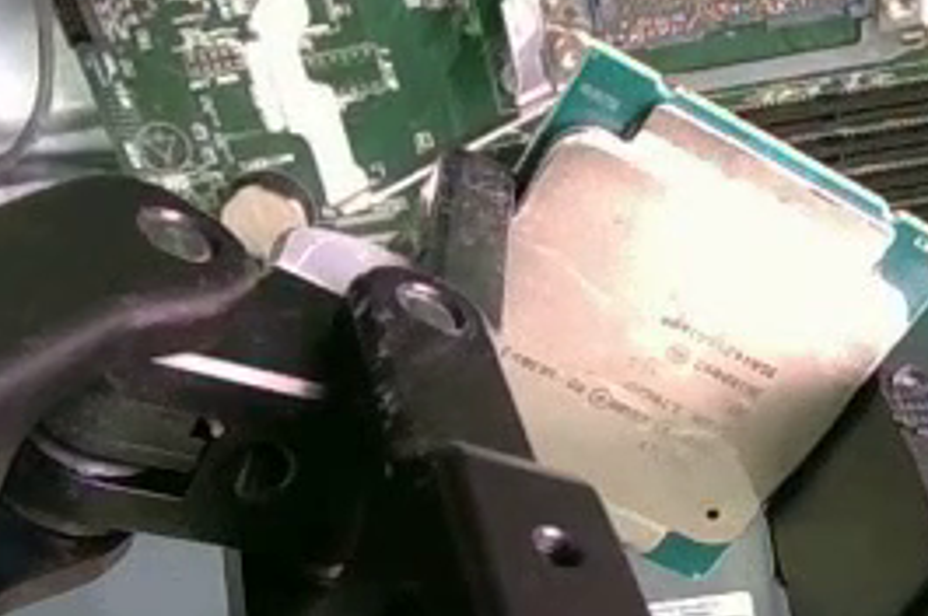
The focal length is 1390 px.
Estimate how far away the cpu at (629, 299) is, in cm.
14.9
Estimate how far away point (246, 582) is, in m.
0.116
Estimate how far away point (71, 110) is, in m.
0.328
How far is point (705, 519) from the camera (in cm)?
15.8
